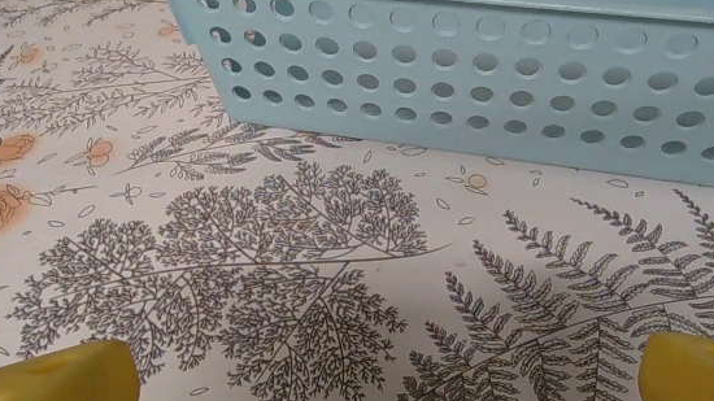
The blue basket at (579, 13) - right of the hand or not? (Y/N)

Y.

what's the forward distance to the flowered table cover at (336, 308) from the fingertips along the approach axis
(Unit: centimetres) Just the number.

7.3

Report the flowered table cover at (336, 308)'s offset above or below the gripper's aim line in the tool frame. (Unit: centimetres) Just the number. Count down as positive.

4.9

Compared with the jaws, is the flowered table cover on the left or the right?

left

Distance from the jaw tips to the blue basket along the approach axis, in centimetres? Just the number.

9.4

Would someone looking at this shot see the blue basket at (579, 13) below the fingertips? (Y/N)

N.

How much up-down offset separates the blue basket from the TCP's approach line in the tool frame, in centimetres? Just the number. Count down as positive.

-4.9

